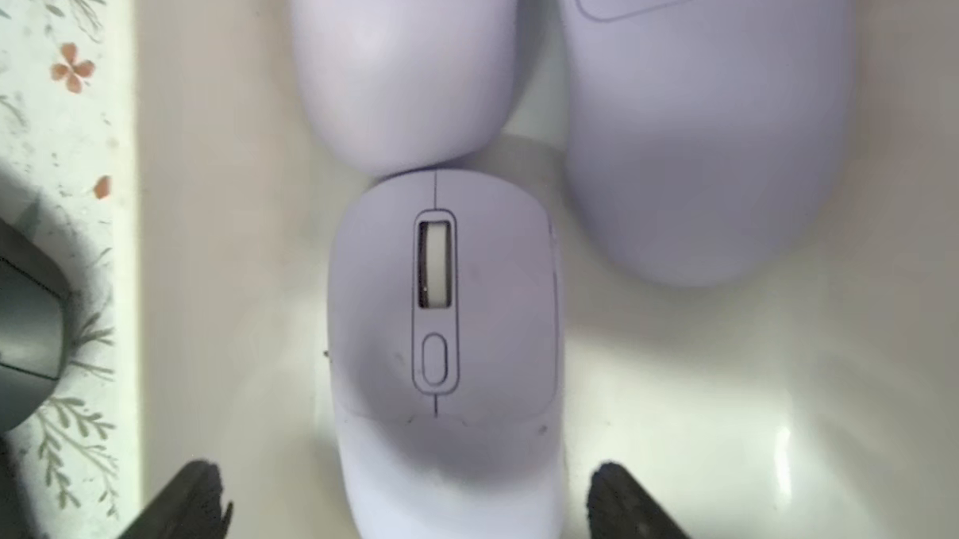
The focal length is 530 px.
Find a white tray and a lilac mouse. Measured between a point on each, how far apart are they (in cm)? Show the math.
White tray: at (842, 430), depth: about 14.2 cm
Lilac mouse: at (445, 314), depth: about 11.6 cm
Offset across the image: about 11.3 cm
Depth offset = 14.2 - 11.6 = 2.6 cm
Distance = sqrt(offset across the image^2 + depth offset^2) = sqrt(11.3^2 + 2.6^2) = 11.6 cm
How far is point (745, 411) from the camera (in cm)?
14.5
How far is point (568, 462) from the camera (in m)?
0.154
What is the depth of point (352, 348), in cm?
12.0
